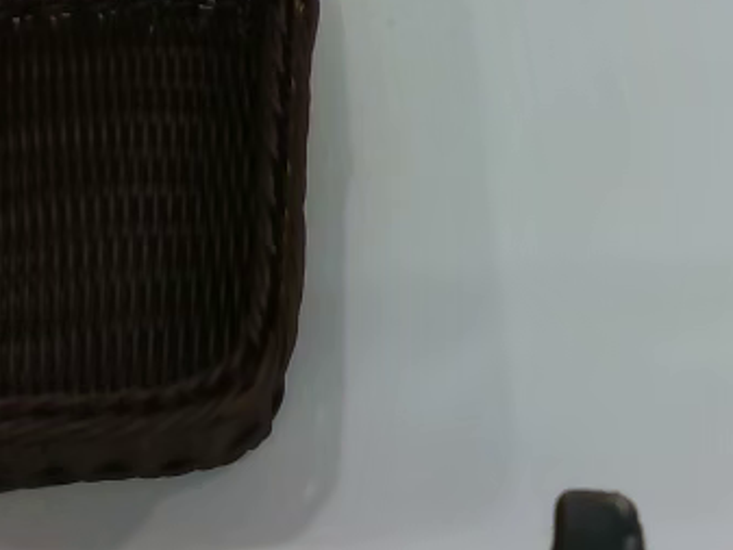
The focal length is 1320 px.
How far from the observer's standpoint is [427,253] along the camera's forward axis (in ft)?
1.827

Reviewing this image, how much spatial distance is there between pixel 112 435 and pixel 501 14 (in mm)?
300

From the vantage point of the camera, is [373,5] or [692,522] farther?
[373,5]

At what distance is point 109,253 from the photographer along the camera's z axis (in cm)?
56.0

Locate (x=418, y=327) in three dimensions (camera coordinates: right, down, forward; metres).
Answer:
(0.021, 0.021, 0.538)

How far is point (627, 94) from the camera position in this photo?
23.54 inches

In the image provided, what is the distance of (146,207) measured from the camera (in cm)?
57.1

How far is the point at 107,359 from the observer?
1.749 ft

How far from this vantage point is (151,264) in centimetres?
55.6

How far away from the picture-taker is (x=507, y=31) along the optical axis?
2.036 ft

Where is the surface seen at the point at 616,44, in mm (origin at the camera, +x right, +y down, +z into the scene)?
(118, -109, 614)

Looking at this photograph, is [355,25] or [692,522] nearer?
[692,522]

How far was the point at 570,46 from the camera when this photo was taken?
0.614 metres

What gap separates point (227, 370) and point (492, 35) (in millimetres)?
257

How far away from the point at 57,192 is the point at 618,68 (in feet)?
0.843

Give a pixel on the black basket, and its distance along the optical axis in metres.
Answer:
[48,146], 0.591 metres

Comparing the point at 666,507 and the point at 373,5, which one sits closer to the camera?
the point at 666,507

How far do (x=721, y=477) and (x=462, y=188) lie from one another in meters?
0.166
